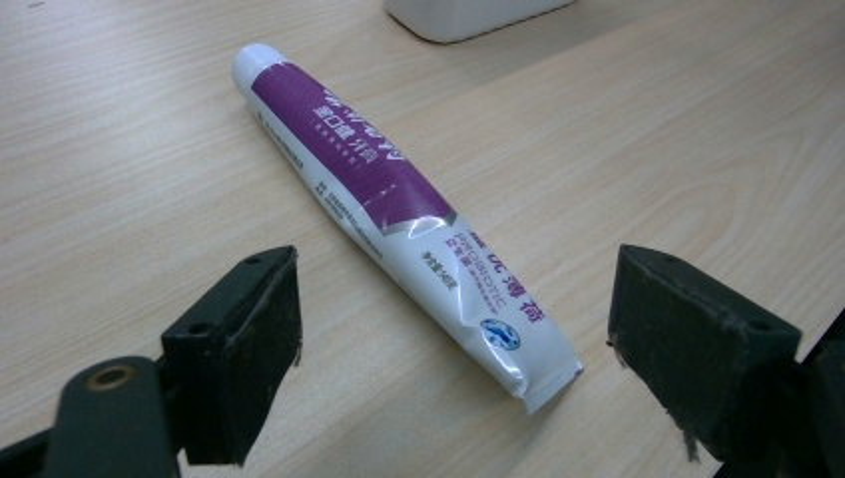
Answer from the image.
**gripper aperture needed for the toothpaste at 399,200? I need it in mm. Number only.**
33

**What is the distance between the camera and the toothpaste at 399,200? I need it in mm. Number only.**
154

